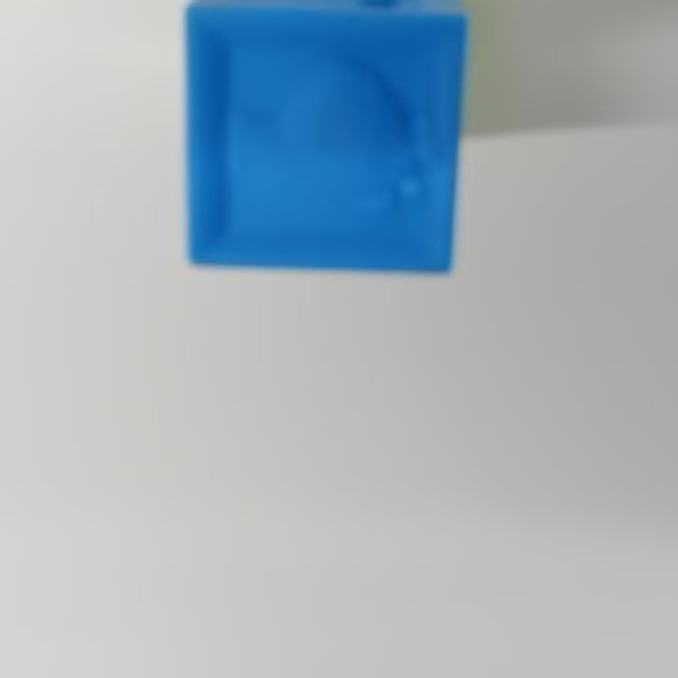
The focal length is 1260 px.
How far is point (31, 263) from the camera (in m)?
0.36
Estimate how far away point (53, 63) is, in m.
0.34
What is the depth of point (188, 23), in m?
0.24
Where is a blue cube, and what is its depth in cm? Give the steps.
Position in the image: (323, 71)
Opposite edges: (188, 114), (458, 122)
Size in the image = √((458 − 188)² + (122 − 114)²) = 270 px
True size ≈ 5.2 cm
Depth = focal length × true size ÷ size in the image = 1260 × 5.2 ÷ 270 = 24.3 cm
